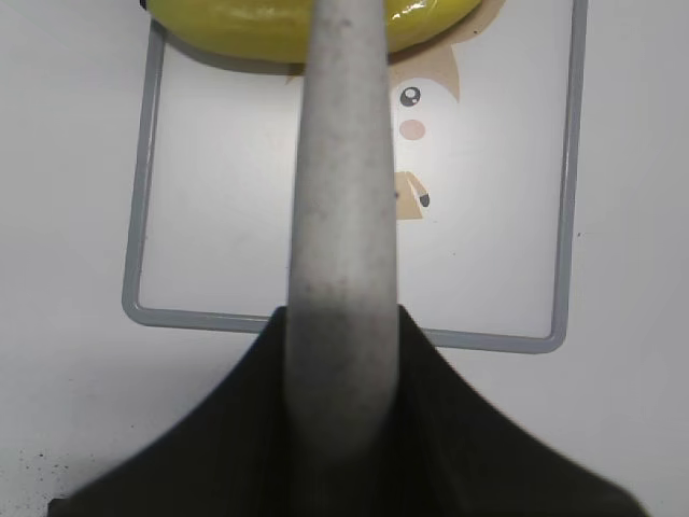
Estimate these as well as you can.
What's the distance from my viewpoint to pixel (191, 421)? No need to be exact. 8 centimeters.
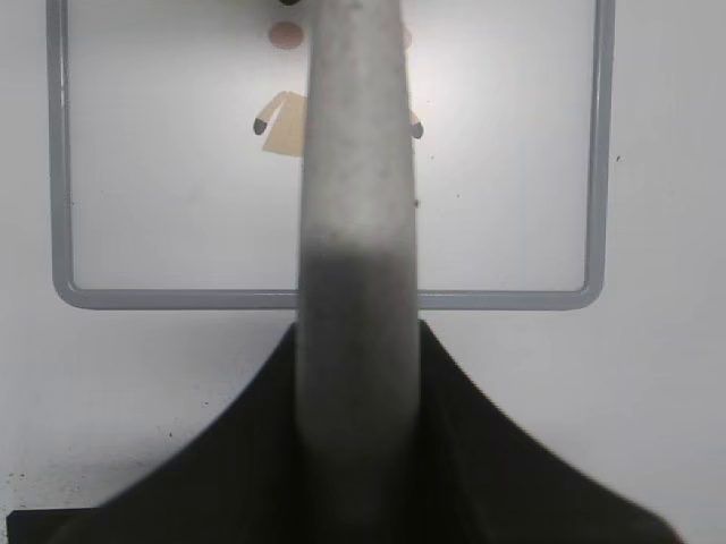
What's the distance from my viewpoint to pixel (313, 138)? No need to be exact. 8 centimeters.
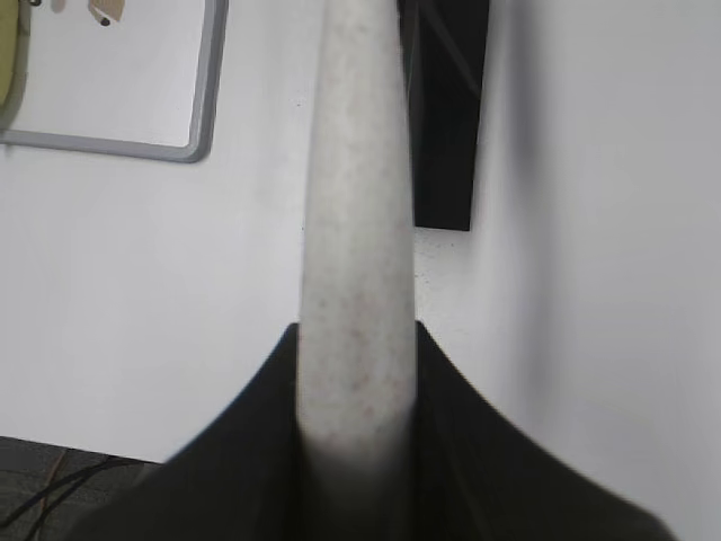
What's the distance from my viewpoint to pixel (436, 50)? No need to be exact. 25 centimeters.
